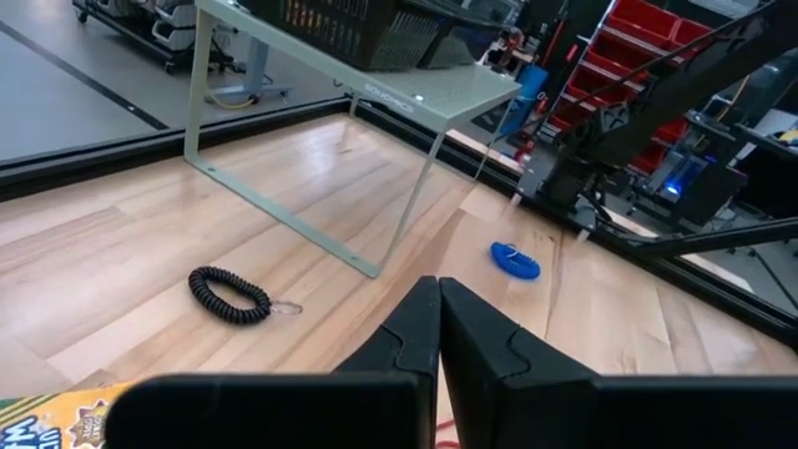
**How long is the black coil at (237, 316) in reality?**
60 mm

